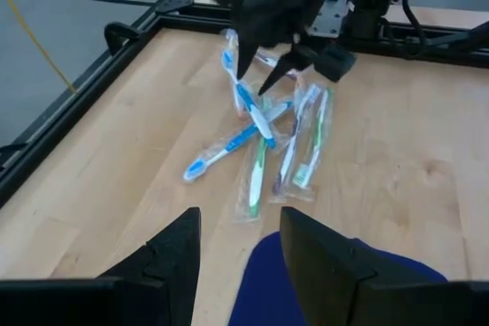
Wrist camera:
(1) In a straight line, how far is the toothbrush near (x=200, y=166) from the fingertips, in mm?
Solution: 247 millimeters.
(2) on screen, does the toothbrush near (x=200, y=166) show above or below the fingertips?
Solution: Above.
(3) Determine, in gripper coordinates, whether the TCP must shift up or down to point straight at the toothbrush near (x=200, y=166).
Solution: Down.
